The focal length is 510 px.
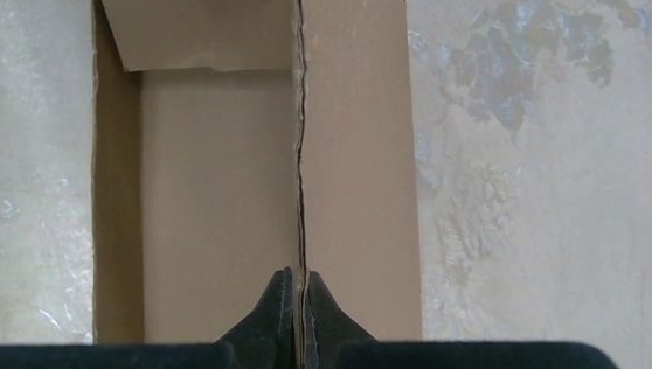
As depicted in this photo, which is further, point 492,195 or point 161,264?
point 492,195

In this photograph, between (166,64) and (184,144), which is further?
(184,144)

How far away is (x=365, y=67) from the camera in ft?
0.818

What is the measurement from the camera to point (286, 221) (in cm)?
36.4

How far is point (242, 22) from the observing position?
12.29 inches

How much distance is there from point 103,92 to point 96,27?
0.039 meters

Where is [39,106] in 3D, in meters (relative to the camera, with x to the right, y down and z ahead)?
(-0.203, -0.055, 0.348)

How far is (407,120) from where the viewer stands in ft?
0.910

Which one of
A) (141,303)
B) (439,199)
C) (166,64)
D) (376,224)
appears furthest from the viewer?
(439,199)

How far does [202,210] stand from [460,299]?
0.692 feet

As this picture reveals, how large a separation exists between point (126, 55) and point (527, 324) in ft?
1.185

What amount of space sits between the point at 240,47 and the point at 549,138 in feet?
0.827

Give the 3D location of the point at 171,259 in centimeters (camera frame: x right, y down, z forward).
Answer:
(-11.1, 5.4, 35.9)

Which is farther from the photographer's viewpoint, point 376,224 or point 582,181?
point 582,181

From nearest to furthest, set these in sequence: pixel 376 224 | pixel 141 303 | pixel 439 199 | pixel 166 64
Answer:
pixel 376 224
pixel 166 64
pixel 141 303
pixel 439 199

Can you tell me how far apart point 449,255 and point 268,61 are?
0.202m

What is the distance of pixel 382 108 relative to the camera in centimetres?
25.8

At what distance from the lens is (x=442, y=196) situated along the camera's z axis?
39.7 centimetres

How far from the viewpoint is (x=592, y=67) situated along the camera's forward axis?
40.9 centimetres

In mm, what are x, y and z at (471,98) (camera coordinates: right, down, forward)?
(112, -66, 396)

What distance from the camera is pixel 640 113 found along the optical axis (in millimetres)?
418

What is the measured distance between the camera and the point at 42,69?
1.139ft

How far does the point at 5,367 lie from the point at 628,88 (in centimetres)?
47.3
